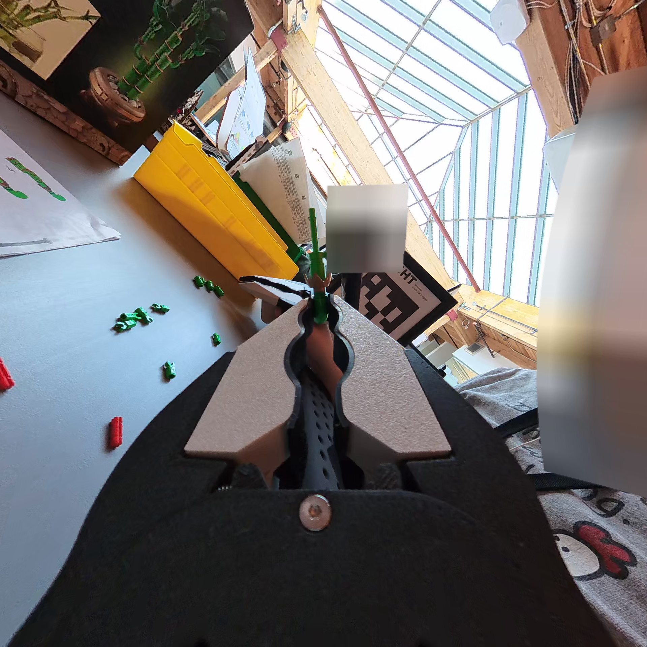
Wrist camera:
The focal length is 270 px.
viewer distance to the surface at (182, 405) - 3.0 in
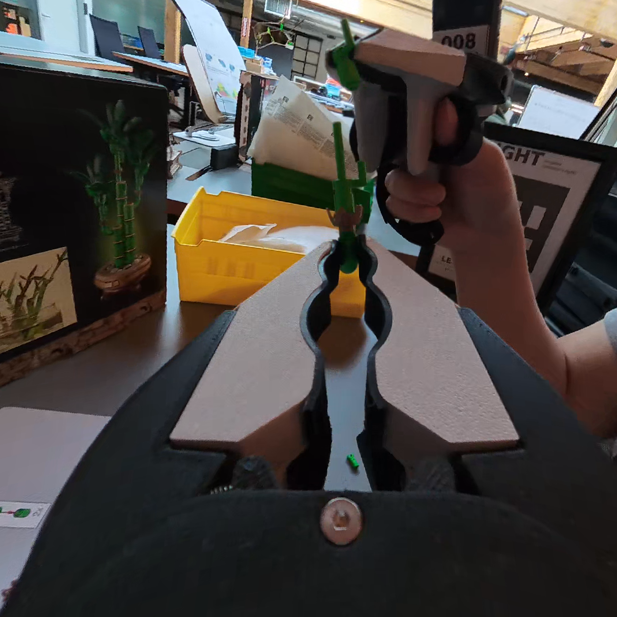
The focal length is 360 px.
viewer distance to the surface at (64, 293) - 14.5 in
